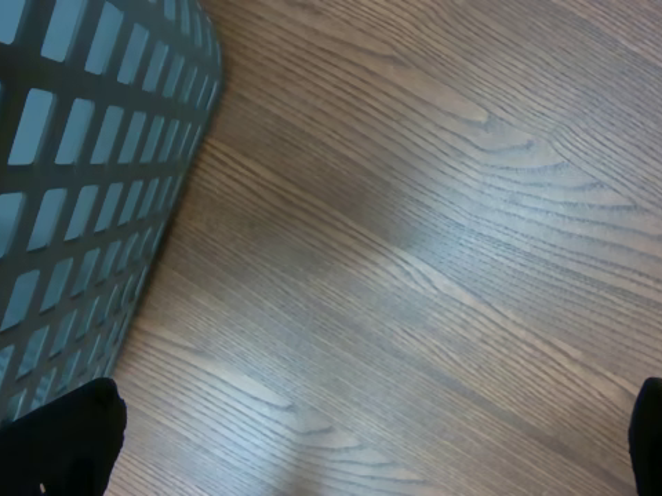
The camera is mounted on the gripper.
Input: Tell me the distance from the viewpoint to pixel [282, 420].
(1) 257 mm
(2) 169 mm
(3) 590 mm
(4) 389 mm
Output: 4
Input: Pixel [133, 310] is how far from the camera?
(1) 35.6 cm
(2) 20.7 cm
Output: 1
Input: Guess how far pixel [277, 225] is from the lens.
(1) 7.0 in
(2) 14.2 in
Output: 2
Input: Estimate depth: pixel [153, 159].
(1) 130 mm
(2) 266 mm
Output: 2
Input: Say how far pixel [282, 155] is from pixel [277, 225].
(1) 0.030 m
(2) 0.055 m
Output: 2
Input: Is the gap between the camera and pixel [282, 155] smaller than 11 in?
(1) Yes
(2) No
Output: 2
